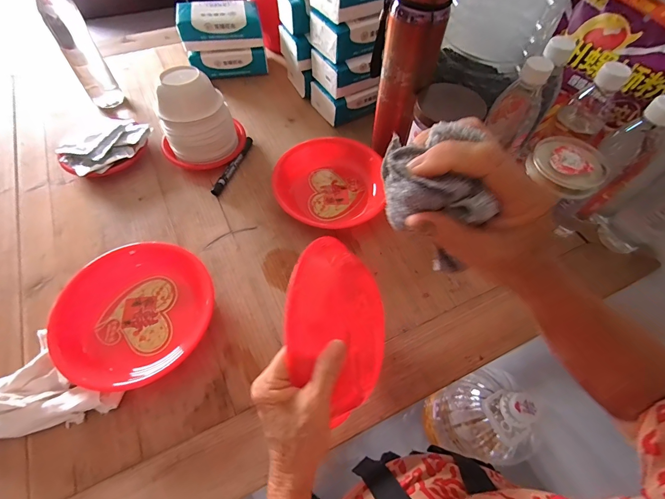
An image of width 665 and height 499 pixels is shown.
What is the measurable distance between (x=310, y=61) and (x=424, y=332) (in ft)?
1.694

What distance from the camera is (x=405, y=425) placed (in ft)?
4.199

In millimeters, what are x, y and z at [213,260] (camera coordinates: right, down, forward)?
(-179, 16, 510)

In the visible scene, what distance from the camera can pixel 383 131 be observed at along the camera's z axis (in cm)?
57.3

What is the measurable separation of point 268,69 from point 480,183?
0.697 m

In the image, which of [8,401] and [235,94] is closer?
[8,401]

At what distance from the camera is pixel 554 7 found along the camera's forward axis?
50.6cm

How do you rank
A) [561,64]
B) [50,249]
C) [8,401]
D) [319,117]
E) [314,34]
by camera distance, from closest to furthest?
[8,401], [561,64], [50,249], [314,34], [319,117]

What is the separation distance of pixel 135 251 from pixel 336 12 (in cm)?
45.0

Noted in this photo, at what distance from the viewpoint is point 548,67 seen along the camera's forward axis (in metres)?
0.398

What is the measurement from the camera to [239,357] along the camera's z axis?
0.440 meters

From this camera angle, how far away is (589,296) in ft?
0.834

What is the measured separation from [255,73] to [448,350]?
2.209 ft

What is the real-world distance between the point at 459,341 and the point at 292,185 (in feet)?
1.122

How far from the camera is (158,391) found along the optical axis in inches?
16.32

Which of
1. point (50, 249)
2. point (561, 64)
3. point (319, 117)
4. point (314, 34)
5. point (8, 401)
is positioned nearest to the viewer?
point (8, 401)

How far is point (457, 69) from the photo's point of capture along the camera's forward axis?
22.20 inches

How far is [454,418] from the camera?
34.44 inches

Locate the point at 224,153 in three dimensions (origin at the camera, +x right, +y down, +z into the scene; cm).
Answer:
(-18.7, -16.6, 59.3)

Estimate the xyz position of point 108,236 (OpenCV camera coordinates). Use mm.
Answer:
(-347, -19, 528)

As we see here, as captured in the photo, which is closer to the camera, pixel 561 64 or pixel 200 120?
pixel 561 64

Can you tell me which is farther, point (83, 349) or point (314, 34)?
point (314, 34)

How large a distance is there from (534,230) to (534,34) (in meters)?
0.537
